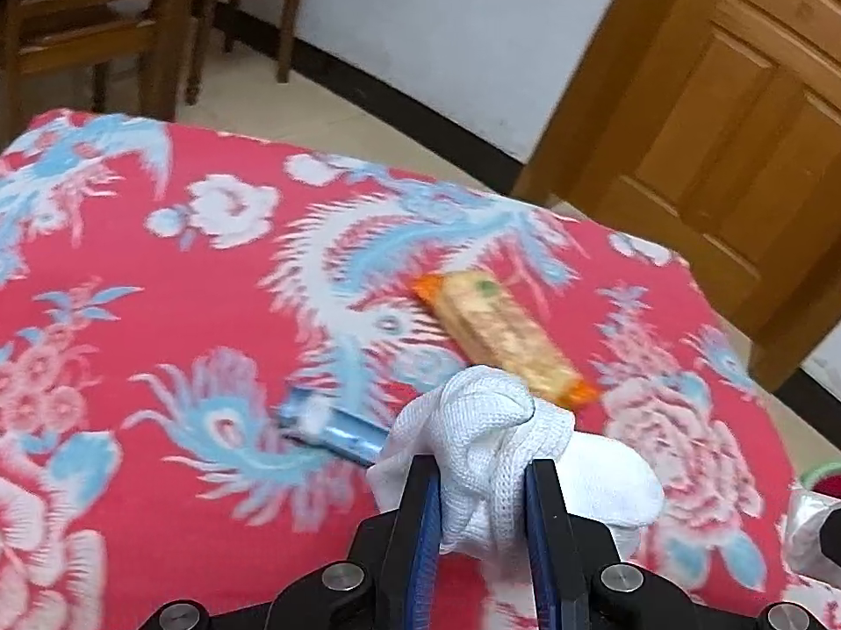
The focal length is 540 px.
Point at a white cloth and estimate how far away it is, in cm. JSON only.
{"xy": [483, 427], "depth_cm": 12.1}
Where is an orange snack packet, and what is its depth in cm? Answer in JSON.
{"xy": [473, 304], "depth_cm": 28.9}
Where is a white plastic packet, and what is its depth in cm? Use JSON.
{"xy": [809, 506], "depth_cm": 16.0}
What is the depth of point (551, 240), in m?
0.415
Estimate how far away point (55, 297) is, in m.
0.204
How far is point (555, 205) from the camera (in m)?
1.669
